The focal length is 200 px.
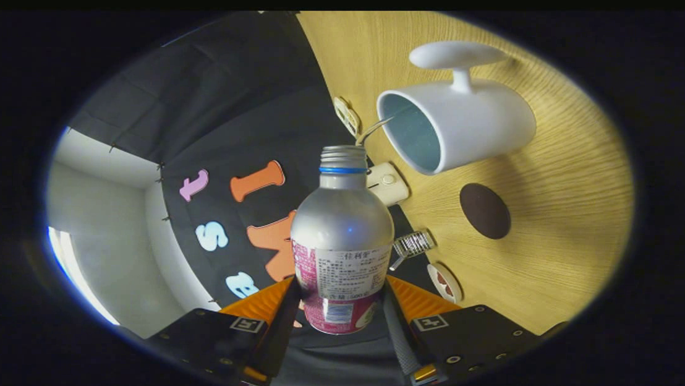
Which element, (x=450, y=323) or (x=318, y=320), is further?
(x=318, y=320)

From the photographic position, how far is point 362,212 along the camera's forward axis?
10.1cm

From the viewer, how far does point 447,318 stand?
0.209ft

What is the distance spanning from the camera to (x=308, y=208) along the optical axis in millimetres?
105

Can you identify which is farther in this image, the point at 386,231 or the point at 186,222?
the point at 186,222

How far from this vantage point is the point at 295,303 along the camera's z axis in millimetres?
112

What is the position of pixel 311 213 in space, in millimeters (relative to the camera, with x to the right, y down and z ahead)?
(-16, 12, 103)

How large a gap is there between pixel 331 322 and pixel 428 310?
0.066 m

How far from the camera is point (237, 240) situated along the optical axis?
79.6cm

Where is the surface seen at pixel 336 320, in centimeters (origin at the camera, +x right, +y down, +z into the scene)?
(-0.3, 9.5, 10.8)

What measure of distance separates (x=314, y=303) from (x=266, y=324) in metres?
0.046

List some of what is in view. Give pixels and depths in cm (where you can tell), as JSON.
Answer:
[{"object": "bottle", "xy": [342, 250], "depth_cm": 9.5}, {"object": "table", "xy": [564, 237]}, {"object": "cup", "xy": [455, 123]}, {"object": "dark round coaster", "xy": [485, 210]}]

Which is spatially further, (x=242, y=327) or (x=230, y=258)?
(x=230, y=258)

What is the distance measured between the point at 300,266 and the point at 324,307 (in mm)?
36

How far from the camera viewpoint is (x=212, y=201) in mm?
810

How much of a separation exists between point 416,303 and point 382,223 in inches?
2.22

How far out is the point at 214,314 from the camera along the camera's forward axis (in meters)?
0.064

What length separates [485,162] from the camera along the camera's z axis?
0.500 ft
